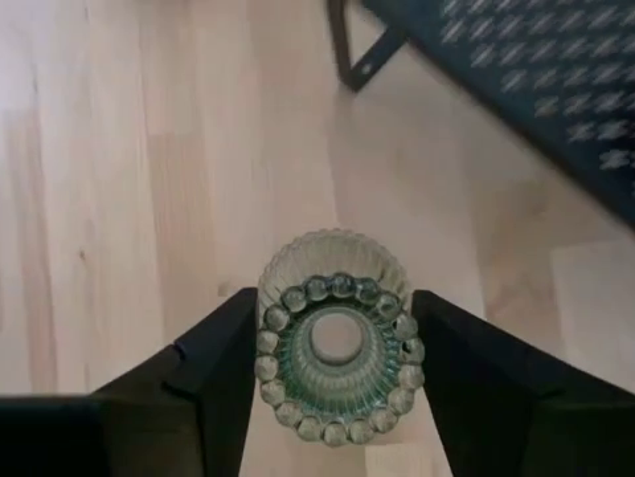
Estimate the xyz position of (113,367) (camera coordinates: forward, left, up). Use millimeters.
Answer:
(329, 160, -101)

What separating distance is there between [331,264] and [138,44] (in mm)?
323

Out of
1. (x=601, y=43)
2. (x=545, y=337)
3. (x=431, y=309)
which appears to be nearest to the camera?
(x=431, y=309)

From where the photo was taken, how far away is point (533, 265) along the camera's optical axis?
0.990 feet

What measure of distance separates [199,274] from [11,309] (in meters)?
0.17

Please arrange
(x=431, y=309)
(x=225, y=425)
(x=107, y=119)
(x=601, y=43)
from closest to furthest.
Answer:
(x=225, y=425) → (x=431, y=309) → (x=601, y=43) → (x=107, y=119)

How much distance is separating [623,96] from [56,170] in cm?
37.6

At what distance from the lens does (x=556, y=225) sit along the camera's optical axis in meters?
0.30

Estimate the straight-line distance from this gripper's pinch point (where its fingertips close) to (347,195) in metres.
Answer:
0.21

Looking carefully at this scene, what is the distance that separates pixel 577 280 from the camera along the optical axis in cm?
29.8

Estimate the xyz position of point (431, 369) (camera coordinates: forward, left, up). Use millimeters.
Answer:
(94, -25, -28)

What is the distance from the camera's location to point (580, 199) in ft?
0.99

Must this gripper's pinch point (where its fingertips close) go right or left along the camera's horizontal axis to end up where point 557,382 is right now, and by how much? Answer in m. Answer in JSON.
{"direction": "right", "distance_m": 0.029}

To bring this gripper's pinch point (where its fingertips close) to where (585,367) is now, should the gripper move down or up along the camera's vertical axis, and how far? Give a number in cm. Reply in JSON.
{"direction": "down", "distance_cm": 6.9}

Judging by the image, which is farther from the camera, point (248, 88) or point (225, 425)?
point (248, 88)

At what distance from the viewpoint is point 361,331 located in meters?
0.10

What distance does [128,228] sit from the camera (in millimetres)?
333

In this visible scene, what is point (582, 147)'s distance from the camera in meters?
0.17

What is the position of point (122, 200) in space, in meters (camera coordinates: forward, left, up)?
(0.335, 0.155, 0.030)

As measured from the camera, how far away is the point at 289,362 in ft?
0.34

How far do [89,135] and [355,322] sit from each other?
0.32 metres

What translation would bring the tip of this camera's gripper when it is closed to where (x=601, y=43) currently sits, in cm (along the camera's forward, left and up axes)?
(6.4, -10.6, 9.6)

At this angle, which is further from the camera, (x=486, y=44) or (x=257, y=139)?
(x=257, y=139)

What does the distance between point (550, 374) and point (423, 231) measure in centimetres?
24.9

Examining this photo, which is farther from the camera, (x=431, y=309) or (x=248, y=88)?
(x=248, y=88)

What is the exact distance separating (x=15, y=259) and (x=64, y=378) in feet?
0.35

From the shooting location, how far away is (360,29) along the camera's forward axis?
32.0cm
